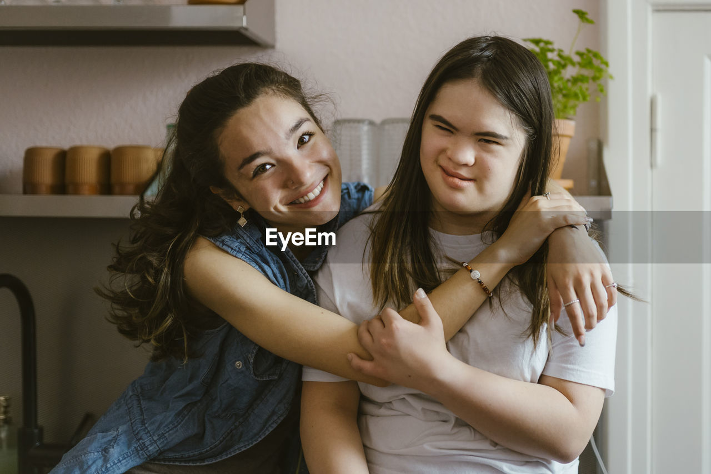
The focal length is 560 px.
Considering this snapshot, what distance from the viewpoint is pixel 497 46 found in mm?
895

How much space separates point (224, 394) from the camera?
39.9 inches

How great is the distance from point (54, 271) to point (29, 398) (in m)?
0.37

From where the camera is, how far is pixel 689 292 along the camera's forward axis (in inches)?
56.5

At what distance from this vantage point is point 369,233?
40.5 inches

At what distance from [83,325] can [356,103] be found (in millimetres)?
1012

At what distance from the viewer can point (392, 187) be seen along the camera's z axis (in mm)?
1023

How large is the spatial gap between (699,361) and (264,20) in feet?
4.58

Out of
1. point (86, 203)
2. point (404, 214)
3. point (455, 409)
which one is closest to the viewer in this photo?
point (455, 409)

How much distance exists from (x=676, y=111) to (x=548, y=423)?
0.99 meters

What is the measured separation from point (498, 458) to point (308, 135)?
607mm

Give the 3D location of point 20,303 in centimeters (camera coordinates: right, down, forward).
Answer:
(-85, 17, 141)

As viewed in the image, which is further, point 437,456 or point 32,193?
point 32,193

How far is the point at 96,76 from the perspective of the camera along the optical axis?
1545 mm

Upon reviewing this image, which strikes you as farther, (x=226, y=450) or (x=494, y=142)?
(x=226, y=450)

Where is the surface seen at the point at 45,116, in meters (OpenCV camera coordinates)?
(-0.87, -0.34, 1.57)

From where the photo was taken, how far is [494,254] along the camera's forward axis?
869 millimetres

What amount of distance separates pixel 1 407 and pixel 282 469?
0.79m

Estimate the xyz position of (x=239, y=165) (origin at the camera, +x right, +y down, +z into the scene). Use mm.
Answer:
(-199, -122, 950)

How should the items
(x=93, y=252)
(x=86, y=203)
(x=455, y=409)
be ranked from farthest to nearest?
1. (x=93, y=252)
2. (x=86, y=203)
3. (x=455, y=409)

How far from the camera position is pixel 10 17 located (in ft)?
4.03

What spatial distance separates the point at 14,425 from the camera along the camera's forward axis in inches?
57.9

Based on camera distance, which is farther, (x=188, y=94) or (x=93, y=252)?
(x=93, y=252)
